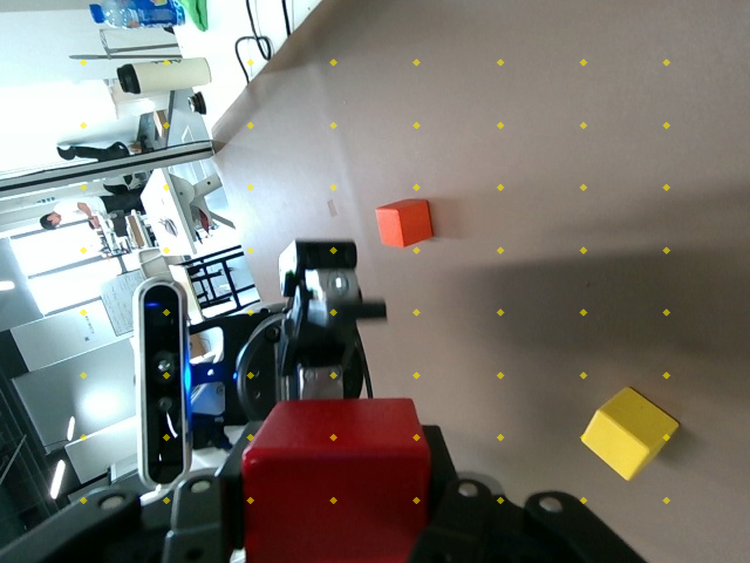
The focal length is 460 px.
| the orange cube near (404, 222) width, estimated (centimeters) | 6.9 |
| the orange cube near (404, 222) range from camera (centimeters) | 54.6 |
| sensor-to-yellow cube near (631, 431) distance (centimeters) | 37.0 |
